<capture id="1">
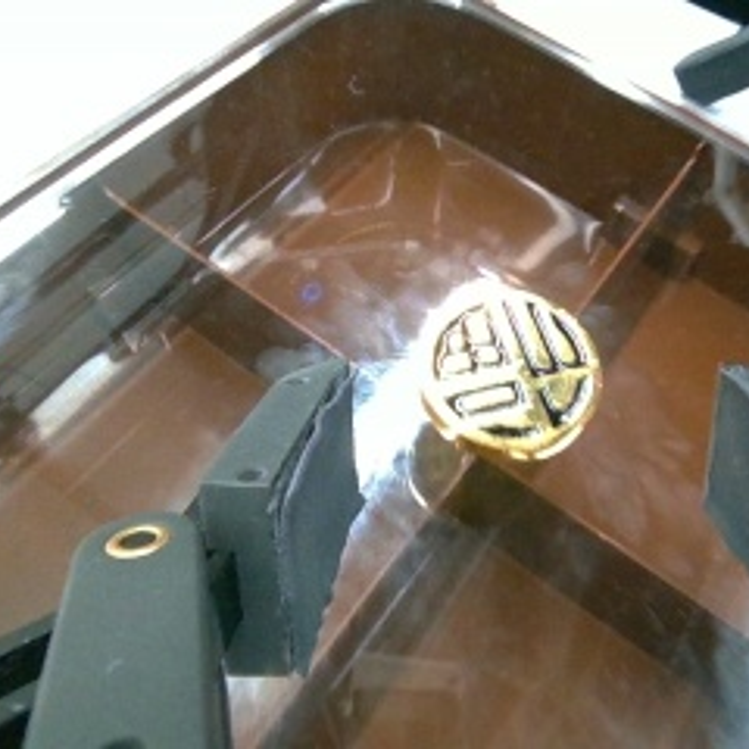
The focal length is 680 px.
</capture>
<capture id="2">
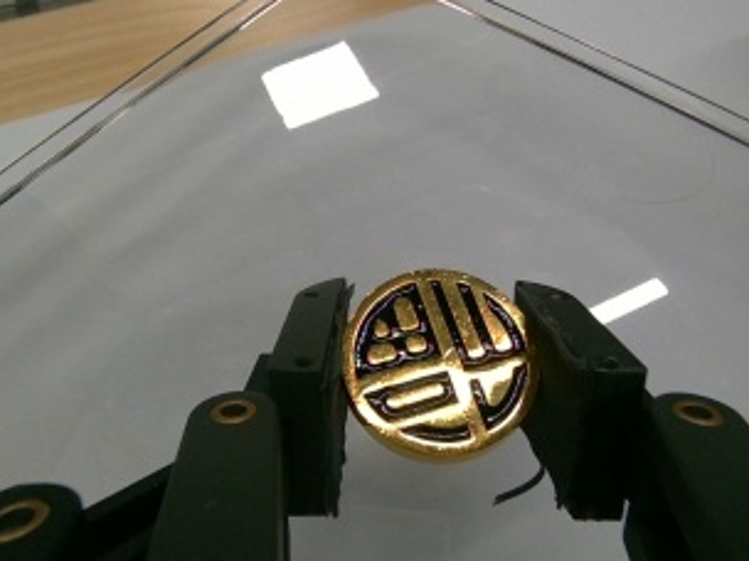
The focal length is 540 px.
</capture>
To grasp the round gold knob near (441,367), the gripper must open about 3 cm.
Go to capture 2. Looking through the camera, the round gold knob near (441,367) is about 9 cm away.
